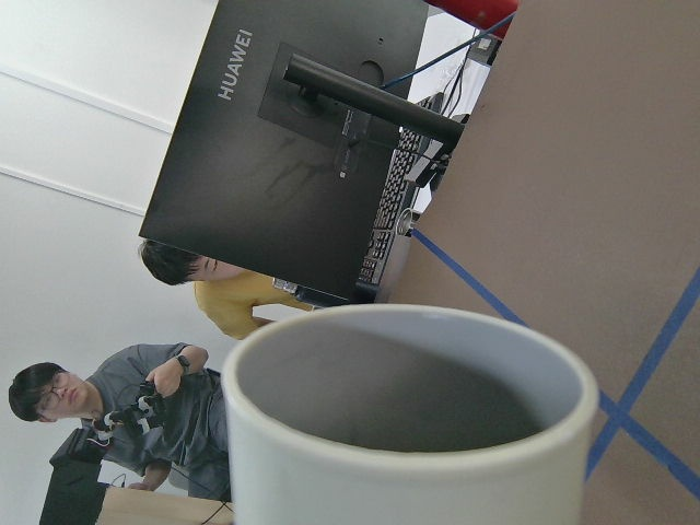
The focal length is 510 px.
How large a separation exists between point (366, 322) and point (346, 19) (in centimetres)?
74.4

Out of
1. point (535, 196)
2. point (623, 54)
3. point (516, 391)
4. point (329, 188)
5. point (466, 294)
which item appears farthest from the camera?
point (329, 188)

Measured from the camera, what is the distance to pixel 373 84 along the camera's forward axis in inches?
31.48

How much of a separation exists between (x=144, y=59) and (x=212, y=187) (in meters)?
1.91

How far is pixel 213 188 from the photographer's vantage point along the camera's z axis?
699mm

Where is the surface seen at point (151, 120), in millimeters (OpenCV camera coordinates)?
(-927, -650, 2345)

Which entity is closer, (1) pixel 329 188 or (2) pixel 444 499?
(2) pixel 444 499

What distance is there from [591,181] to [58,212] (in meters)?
2.53

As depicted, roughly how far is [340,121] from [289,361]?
675 mm

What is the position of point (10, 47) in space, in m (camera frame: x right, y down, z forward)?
(-1.449, -0.907, 2.136)

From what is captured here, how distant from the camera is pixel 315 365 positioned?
148 mm

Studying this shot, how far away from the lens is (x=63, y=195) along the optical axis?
7.779 ft

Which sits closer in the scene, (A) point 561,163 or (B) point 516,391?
(B) point 516,391

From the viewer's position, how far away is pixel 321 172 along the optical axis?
2.491 ft

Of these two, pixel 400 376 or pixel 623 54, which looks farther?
pixel 623 54

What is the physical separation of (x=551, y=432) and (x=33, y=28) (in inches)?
105.04

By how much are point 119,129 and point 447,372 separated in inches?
99.30

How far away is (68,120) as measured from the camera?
2.27 metres

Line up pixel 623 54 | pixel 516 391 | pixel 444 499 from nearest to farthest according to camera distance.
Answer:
1. pixel 444 499
2. pixel 516 391
3. pixel 623 54

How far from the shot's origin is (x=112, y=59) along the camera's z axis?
223.9cm

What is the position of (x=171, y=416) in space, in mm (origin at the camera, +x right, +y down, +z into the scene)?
(-666, 575, 1871)

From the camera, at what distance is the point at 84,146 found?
2.32 meters

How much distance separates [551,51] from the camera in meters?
0.53
